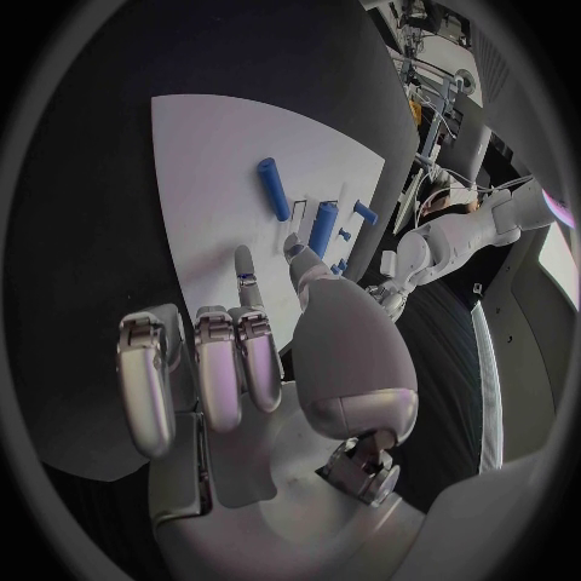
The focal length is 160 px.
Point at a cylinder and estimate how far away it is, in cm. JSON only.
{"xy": [274, 189], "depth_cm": 12.6}
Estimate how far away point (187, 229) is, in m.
0.103
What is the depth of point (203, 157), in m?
0.085
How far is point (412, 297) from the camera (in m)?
1.434
